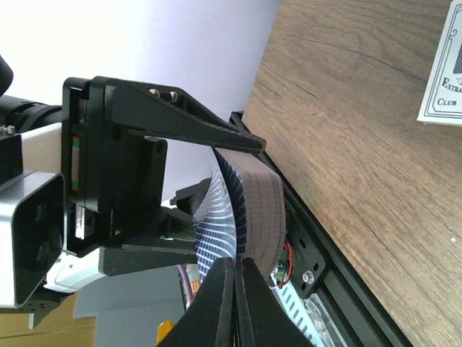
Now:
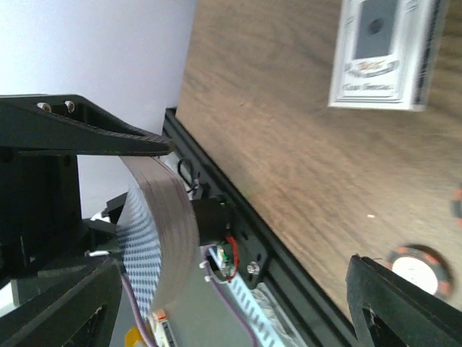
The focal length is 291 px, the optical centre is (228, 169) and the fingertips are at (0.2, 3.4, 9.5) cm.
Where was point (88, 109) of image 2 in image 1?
[187, 101]
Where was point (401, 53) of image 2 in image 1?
out of view
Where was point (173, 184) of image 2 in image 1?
[271, 180]
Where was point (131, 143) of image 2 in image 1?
[226, 137]
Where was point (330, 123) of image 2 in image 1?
[414, 138]
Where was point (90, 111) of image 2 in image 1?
[189, 104]
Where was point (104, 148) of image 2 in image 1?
[202, 137]
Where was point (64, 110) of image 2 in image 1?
[169, 99]
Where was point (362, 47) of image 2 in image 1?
out of view
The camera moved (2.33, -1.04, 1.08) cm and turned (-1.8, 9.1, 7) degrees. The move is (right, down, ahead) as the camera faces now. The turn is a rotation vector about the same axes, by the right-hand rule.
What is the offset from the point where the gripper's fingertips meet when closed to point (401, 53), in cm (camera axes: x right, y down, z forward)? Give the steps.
Same point in image 1: out of view, so can't triangulate
Depth by eye ≈ 18.5 cm
Right of the camera = (x − centre x) × depth ÷ focal length = (401 − 228) × 18.5 ÷ 291 = 11.0 cm
Down from the camera = (y − centre y) × depth ÷ focal length = (53 − 169) × 18.5 ÷ 291 = -7.4 cm
Offset = (right, down, depth) − fingertips = (11.0, -7.4, 18.5) − (0.2, 3.4, 9.5) = (10.8, -10.8, 9.0) cm
Between the fingers? no
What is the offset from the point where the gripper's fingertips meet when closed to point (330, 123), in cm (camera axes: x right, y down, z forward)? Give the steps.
Same point in image 1: (414, 138)
Lens distortion: small, but the parallax is too slight for a reliable depth
Depth by eye ≈ 25.9 cm
Right of the camera = (x − centre x) × depth ÷ focal length = (330 − 228) × 25.9 ÷ 291 = 9.1 cm
Down from the camera = (y − centre y) × depth ÷ focal length = (123 − 169) × 25.9 ÷ 291 = -4.1 cm
Offset = (right, down, depth) − fingertips = (9.1, -4.1, 25.9) − (0.2, 3.4, 9.5) = (8.9, -7.5, 16.4) cm
Between the fingers? no
